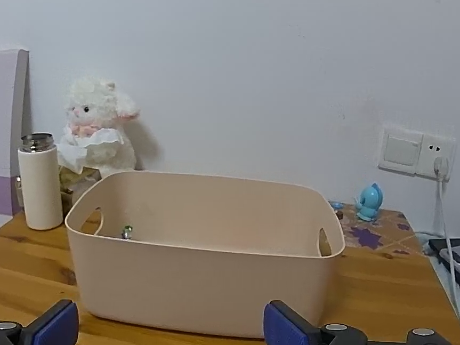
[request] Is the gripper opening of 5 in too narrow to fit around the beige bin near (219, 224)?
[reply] Yes.
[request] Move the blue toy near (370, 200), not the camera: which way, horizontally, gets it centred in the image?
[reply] left
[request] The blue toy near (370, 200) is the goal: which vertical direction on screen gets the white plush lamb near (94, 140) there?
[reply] down
